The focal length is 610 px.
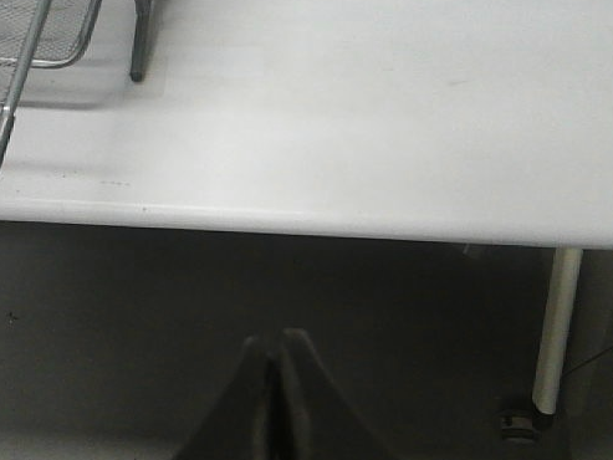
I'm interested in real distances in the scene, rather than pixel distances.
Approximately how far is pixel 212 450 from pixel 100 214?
0.37 meters

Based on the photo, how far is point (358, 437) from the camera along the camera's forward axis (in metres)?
0.08

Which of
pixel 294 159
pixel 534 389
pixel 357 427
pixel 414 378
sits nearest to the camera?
pixel 357 427

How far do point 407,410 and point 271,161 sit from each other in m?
0.74

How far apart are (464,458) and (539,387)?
20.7 cm

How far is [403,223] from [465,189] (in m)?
0.05

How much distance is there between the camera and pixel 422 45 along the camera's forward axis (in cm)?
48.9

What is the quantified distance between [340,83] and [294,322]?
69.0 cm

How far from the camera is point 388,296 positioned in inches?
44.04

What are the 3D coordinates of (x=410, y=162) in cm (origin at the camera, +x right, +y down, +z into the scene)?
(7.4, -4.8, 44.0)

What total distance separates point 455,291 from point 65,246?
689mm

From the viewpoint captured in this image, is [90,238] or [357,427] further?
[90,238]

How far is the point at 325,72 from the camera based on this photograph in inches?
18.65

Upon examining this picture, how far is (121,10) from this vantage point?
0.49m

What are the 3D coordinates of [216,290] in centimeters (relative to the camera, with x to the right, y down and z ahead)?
(-16.6, 11.2, 112.7)

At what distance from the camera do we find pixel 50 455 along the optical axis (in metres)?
1.03

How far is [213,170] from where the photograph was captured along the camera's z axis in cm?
43.2

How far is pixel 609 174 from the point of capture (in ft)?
1.45

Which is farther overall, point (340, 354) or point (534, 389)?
point (340, 354)

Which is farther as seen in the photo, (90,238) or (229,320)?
(229,320)

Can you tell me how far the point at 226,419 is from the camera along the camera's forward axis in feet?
0.27

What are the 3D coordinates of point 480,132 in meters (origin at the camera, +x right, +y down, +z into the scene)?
(0.126, -0.071, 0.453)

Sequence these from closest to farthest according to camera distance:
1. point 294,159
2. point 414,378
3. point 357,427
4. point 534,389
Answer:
point 357,427
point 294,159
point 534,389
point 414,378
